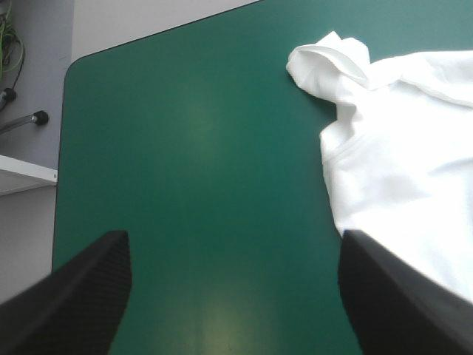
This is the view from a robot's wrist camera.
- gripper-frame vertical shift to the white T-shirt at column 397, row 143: Down: 39 millimeters
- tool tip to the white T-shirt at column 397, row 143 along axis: 233 millimeters
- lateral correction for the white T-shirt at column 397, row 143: Right
